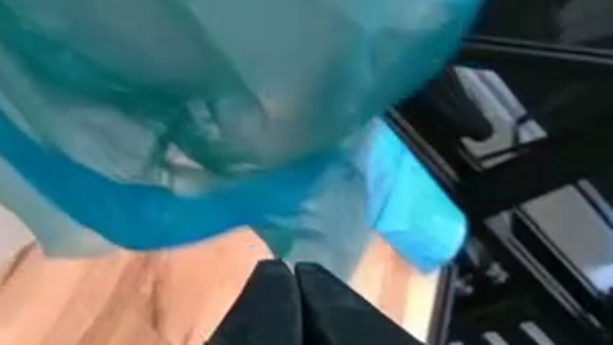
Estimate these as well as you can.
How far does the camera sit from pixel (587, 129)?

~0.564 metres

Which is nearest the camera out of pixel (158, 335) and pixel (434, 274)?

pixel (158, 335)

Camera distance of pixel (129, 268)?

~0.378 metres

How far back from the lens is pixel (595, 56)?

~0.518 metres

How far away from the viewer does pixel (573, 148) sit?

~0.575 metres

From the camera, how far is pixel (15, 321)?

~0.318 metres

